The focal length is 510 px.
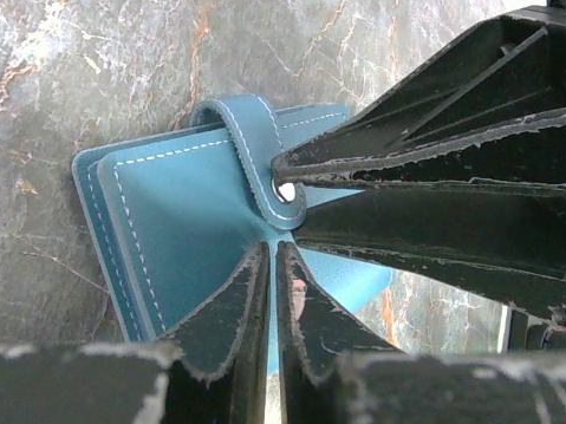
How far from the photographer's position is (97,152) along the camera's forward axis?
129 mm

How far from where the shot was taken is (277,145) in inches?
6.23

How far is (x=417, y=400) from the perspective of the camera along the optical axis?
3.2cm

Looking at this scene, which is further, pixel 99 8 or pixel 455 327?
pixel 455 327

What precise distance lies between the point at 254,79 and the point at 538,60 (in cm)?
9.5

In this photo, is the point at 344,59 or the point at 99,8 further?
the point at 344,59

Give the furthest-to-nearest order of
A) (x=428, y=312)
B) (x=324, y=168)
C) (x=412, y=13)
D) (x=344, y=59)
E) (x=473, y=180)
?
(x=412, y=13), (x=428, y=312), (x=344, y=59), (x=324, y=168), (x=473, y=180)

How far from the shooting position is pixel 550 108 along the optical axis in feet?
0.413

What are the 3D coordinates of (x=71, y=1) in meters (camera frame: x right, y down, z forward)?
(-0.058, -0.057, 0.136)

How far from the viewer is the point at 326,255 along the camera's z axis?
172 millimetres

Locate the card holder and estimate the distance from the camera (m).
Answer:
(170, 212), 0.131 m

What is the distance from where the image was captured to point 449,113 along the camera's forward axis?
0.128 meters

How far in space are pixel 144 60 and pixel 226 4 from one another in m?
0.045

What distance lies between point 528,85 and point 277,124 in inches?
2.84

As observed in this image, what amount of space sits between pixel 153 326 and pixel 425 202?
0.268 feet

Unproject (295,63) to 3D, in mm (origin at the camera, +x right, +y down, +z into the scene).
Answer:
(5, -60, 203)

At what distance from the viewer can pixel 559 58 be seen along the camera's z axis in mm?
122

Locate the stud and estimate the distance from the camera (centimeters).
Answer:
(286,191), 15.5 centimeters

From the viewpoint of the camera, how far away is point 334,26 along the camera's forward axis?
8.89 inches
